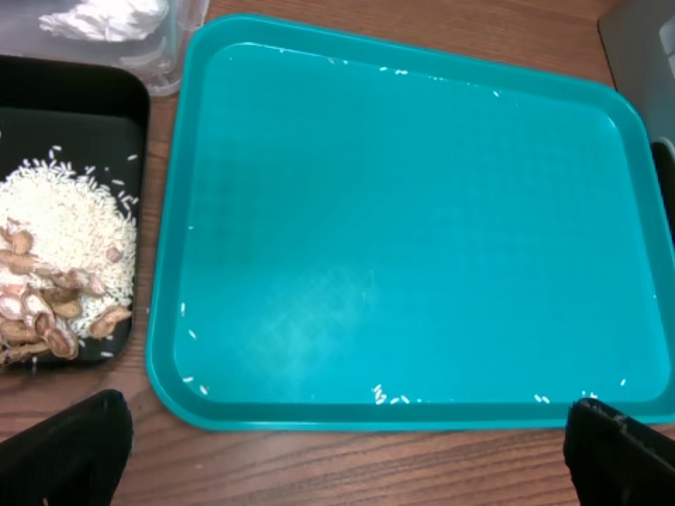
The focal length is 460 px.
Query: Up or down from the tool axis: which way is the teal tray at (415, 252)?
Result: Down.
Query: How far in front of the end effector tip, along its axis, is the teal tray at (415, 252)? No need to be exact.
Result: Roughly 0.24 meters.
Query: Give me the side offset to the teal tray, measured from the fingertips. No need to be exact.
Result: Right 0.05 meters.
